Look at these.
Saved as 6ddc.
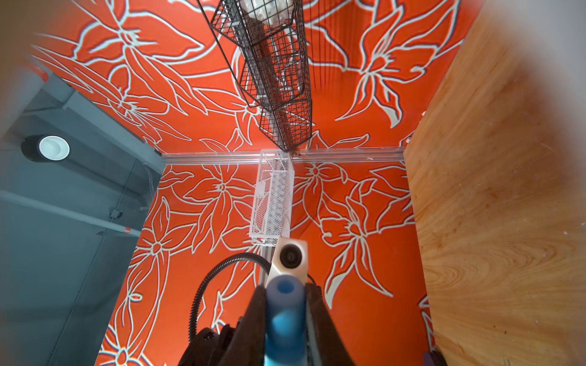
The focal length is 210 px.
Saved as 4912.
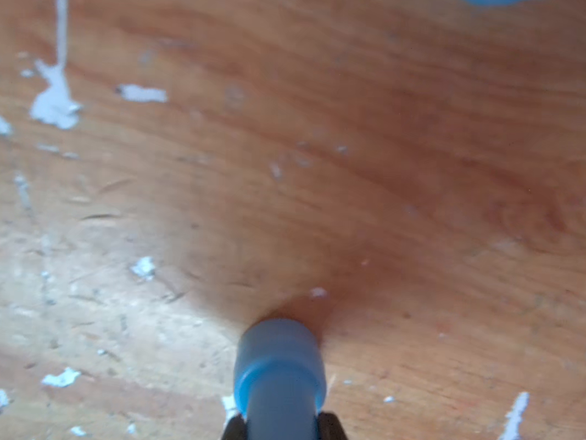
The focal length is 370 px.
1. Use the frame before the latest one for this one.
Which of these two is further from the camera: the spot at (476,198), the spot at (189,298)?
spot at (189,298)
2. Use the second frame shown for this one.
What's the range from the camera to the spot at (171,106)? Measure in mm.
89
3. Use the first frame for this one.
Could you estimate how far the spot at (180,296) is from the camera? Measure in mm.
632
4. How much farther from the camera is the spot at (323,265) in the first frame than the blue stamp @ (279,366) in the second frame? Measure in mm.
502
